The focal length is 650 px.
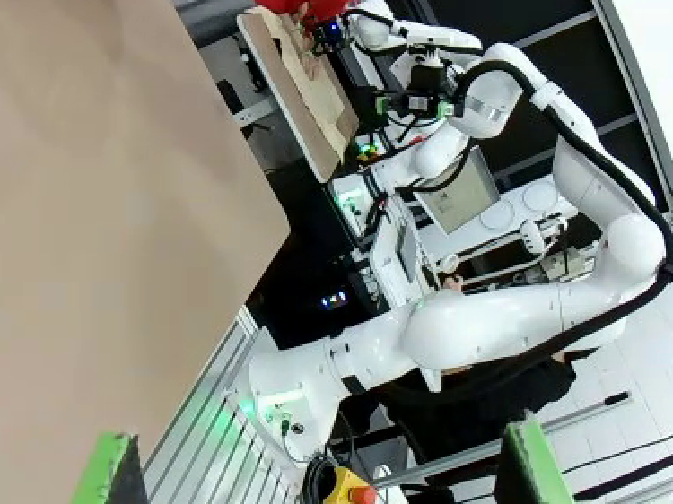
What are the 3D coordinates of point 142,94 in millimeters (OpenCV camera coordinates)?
(-267, -219, 856)

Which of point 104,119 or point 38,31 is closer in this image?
point 38,31

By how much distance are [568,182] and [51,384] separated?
757 mm

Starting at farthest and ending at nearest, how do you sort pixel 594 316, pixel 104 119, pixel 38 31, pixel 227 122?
pixel 227 122 > pixel 594 316 > pixel 104 119 > pixel 38 31

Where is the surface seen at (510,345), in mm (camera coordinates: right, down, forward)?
(266, 142, 965)

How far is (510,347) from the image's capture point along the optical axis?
96.8cm

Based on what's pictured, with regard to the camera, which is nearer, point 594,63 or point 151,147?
point 151,147

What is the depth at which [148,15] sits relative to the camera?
3.183 ft

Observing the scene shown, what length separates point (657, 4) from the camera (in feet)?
12.73

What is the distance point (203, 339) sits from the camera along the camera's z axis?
0.76 metres

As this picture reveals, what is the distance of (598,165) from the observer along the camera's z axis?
2.952 feet

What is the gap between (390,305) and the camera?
2133 millimetres

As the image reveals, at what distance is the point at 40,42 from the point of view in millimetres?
664

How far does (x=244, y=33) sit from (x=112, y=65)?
1.18 meters

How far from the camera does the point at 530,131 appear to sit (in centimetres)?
423.8

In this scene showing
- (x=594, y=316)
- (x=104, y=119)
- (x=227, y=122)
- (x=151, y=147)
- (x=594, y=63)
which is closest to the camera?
(x=104, y=119)

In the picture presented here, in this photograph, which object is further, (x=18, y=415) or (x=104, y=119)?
(x=104, y=119)

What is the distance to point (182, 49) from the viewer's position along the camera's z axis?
105.6cm

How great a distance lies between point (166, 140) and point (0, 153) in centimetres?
34.4

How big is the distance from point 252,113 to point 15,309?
1.60 m

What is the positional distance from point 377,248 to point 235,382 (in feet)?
4.02

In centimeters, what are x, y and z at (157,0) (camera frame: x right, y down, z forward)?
(-30.7, -43.3, 103.6)

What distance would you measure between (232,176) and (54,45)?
0.41 meters
